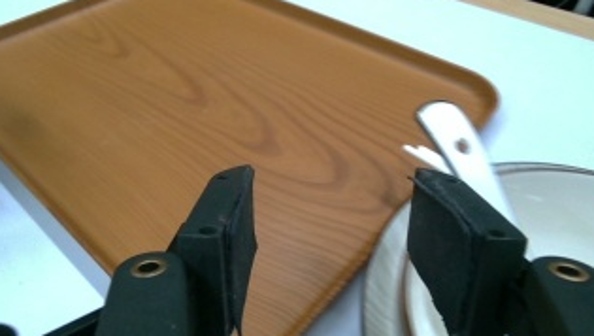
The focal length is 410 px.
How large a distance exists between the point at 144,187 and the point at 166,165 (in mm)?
21

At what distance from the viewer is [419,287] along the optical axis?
11.7 cm

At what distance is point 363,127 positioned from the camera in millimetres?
274

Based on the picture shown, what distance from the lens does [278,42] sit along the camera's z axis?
13.86 inches

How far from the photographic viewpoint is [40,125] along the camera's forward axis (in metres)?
0.282

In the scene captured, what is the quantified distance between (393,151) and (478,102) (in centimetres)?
8.1

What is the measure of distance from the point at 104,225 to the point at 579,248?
0.220 m

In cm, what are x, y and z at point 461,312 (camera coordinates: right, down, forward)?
(3.2, 2.8, 7.8)

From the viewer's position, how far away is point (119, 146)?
0.266 meters

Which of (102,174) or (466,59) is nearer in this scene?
(102,174)

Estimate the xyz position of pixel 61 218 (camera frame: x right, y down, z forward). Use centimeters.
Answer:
(-12.5, 2.7, 21.6)

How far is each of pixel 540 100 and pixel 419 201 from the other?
252mm

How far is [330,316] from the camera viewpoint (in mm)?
186

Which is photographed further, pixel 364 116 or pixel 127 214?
pixel 364 116

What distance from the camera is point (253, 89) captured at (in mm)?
306

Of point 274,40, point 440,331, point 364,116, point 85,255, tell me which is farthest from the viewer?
point 274,40

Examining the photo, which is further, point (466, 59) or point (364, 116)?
point (466, 59)

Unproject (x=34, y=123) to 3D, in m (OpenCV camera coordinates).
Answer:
(-0.181, -0.031, 0.283)

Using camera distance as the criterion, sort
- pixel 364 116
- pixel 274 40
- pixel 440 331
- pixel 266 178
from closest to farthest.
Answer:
pixel 440 331
pixel 266 178
pixel 364 116
pixel 274 40

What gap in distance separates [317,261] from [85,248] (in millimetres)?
115

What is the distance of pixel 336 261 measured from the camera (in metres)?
0.204

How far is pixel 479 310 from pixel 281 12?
35.4 centimetres

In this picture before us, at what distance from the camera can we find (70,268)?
206 mm
